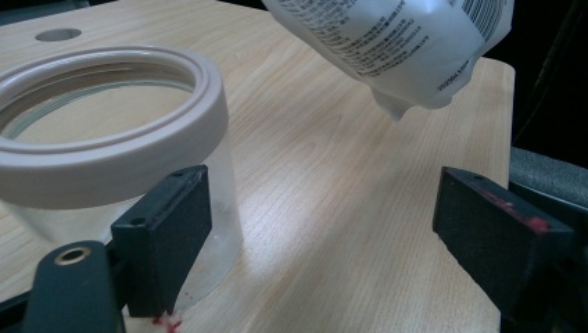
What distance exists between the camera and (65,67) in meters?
0.115

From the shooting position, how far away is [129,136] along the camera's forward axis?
8.0cm

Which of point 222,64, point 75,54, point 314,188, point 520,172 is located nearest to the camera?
point 75,54

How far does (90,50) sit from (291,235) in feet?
0.419

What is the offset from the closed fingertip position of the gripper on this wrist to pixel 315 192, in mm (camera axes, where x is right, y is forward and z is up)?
(4, 81, -9)

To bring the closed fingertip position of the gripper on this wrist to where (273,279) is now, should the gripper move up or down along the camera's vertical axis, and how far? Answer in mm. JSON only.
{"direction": "down", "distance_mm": 49}

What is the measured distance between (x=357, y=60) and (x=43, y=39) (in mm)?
415

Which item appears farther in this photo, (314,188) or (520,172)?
(520,172)

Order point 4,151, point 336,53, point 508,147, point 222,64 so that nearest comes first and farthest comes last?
point 4,151, point 336,53, point 508,147, point 222,64

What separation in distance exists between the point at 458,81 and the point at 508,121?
15.2 centimetres

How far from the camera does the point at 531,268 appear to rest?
2.44 inches

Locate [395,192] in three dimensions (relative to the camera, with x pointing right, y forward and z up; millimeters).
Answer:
(66, 197, -17)

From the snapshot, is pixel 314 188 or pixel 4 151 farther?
pixel 314 188

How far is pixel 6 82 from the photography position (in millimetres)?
101

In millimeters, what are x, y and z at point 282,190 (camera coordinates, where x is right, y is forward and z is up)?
(-8, 194, -15)

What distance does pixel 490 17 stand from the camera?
0.146 metres

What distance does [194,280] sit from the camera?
0.133 m

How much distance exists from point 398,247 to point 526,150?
4.454 feet

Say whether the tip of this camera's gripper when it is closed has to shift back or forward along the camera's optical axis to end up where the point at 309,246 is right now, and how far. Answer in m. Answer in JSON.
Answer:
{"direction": "forward", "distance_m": 0.051}

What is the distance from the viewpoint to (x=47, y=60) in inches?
4.46

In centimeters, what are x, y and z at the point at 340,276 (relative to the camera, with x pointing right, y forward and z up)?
(2.3, 15.2, -5.5)

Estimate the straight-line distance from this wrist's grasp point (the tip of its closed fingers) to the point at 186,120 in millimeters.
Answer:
53

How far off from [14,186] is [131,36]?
1.249ft

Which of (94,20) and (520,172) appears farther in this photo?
(520,172)

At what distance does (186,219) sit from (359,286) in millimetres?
105

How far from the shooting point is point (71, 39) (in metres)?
0.368

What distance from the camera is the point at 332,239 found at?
16.8 cm
